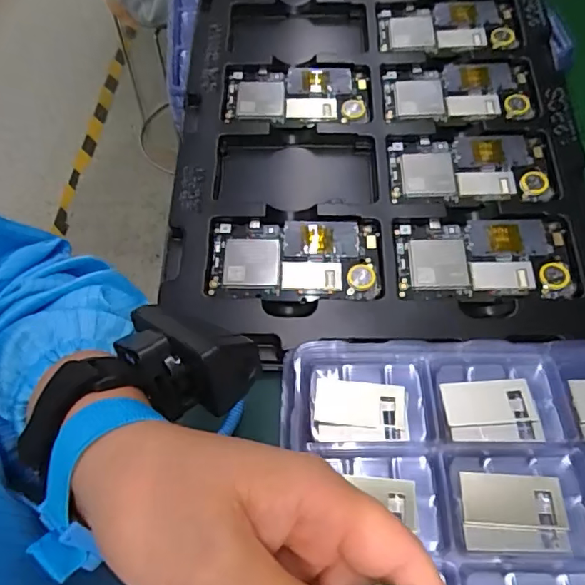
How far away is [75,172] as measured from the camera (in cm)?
153.3

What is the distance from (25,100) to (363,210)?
142.1 centimetres

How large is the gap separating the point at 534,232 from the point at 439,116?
0.131m

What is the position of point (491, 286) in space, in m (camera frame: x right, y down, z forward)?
(0.146, -0.004, 0.387)

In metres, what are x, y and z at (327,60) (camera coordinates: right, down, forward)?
(0.032, -0.213, 0.486)

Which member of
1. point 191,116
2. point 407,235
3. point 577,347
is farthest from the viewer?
point 191,116

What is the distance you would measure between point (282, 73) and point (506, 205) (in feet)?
0.763

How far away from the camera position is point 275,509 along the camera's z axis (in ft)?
0.528

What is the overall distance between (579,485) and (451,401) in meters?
0.065

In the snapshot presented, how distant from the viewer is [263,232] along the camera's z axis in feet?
1.350

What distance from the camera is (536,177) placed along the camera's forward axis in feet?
1.388

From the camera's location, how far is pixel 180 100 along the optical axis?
0.496 metres

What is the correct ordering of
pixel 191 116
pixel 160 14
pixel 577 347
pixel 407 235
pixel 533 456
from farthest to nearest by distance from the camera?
pixel 160 14 > pixel 191 116 > pixel 407 235 > pixel 577 347 > pixel 533 456

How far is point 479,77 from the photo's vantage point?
47.1cm

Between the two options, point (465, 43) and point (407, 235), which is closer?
point (407, 235)

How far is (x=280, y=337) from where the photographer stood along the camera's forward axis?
14.45 inches

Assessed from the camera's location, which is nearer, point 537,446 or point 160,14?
point 537,446

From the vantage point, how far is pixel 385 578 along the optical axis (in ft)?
0.524

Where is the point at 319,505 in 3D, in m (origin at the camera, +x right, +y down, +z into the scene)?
(0.008, 0.065, 0.162)

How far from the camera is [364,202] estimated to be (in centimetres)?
41.7

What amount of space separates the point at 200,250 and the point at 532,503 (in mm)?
274

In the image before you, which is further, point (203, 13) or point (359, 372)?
point (203, 13)

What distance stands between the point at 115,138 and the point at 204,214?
1328 mm
